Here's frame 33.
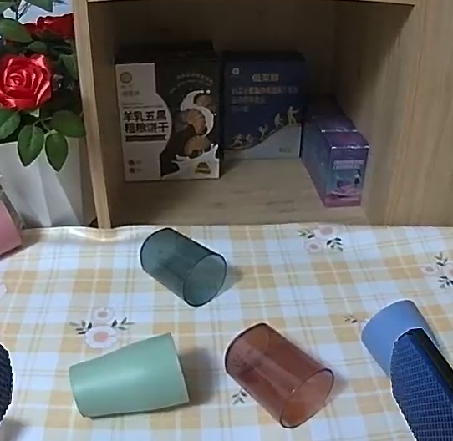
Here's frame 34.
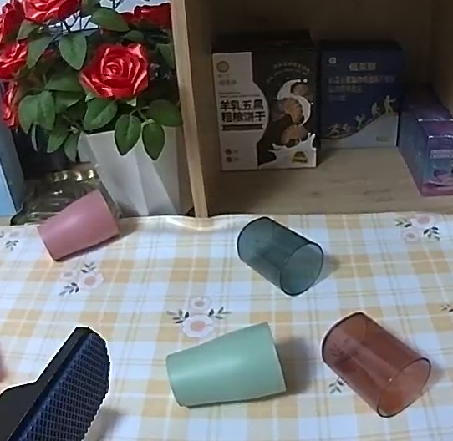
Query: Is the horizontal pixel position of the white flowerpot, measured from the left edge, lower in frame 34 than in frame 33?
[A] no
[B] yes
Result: A
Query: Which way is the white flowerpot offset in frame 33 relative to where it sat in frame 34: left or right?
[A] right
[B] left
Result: B
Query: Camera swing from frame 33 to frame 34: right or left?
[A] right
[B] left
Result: B
